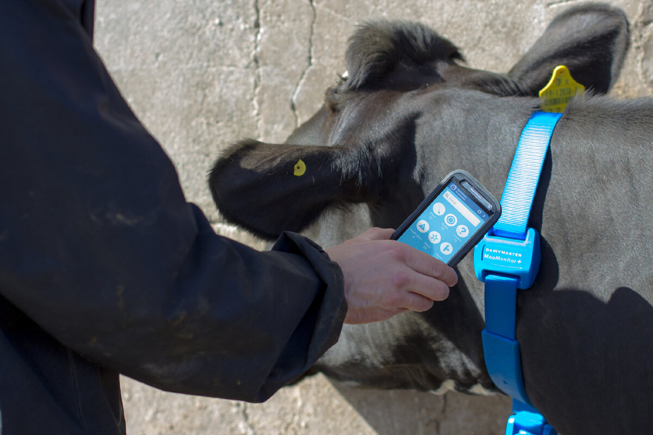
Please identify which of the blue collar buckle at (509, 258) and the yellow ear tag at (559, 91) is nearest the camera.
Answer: the blue collar buckle
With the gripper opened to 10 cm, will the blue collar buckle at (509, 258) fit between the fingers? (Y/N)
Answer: Y
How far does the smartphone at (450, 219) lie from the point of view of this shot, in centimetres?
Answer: about 99.0 cm
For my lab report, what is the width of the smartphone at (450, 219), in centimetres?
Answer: about 8.3 cm
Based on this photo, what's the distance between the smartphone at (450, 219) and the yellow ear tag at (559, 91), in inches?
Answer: about 12.4 in
